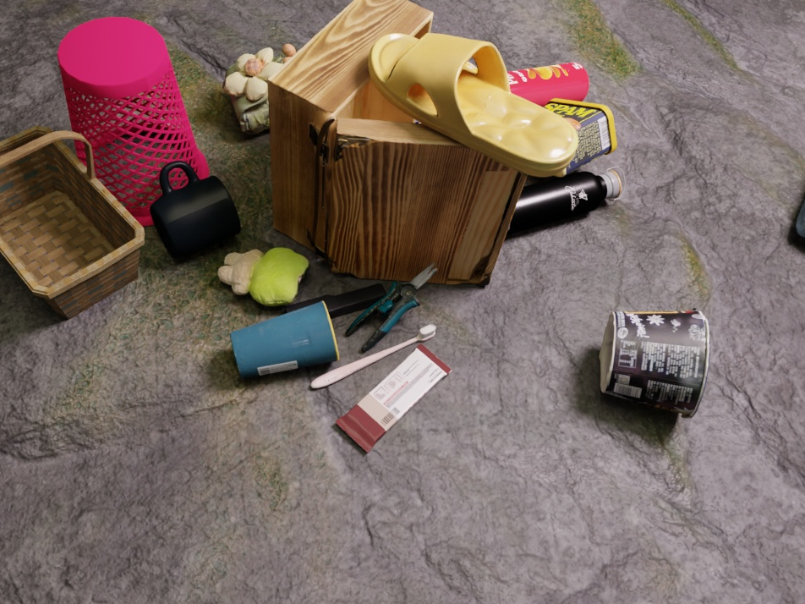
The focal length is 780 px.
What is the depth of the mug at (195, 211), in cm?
103.1
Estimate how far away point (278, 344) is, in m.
0.918
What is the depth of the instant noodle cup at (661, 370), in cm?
96.8
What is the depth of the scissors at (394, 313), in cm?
101.2
